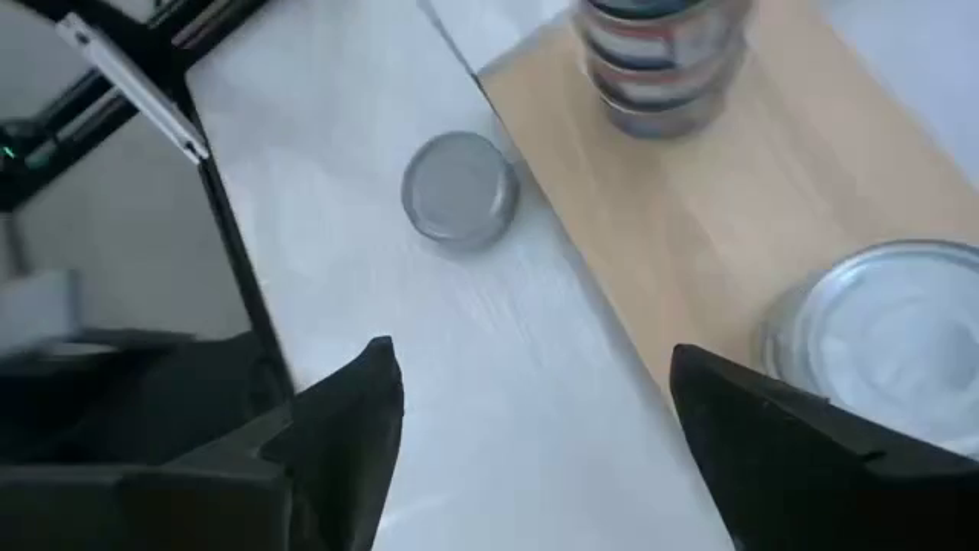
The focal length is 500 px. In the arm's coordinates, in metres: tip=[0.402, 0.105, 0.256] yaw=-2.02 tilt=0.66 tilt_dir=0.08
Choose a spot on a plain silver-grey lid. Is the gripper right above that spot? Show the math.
Plain silver-grey lid: at (461, 189)
Going straight down, the gripper lands at: (643, 371)
Offset right in the image ≈ -0.118 m
Offset up in the image ≈ 0.132 m
Image right, in the arm's axes = (cos(yaw), sin(yaw)) = (cos(-2.02), sin(-2.02)) = (-0.434, -0.901)
Image up, in the arm's axes = (-sin(yaw), cos(yaw)) = (0.901, -0.434)
Move = offset right · image right + offset up · image up = -0.118 · (-0.434, -0.901) + 0.132 · (0.901, -0.434) = (0.170, 0.049) m
New position = tip + move = (0.402, 0.105) + (0.170, 0.049) = (0.572, 0.154) m
Length of the move = √(0.170² + 0.049²) = 0.177 m
Lined up (within 0.02 m)? 0.177 ≥ 0.02, so no
